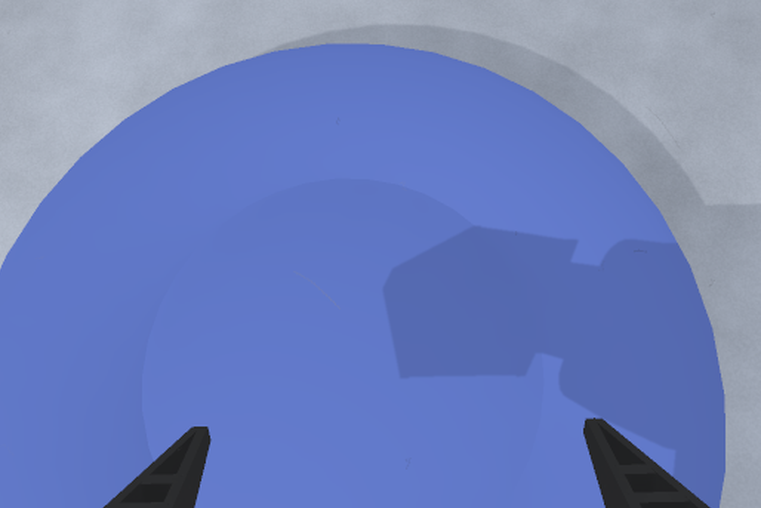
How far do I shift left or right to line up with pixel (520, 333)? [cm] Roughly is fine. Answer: 4 centimetres right
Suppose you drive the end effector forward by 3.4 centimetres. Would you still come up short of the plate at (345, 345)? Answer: yep
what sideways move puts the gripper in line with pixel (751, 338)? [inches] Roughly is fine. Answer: 4 inches right
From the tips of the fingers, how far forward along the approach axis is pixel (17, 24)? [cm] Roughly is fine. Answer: 14 centimetres
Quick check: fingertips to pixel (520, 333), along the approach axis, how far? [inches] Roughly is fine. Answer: 2 inches
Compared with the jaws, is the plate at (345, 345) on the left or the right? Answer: left
